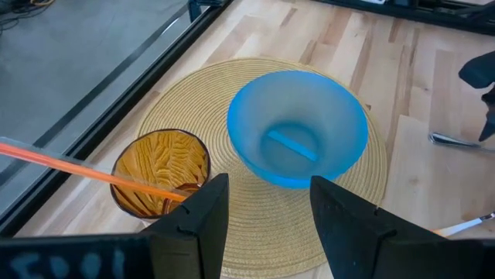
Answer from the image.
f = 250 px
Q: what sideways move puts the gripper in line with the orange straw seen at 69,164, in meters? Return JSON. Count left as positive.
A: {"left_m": 0.149}
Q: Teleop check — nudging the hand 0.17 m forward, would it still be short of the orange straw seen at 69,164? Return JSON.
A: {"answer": false}
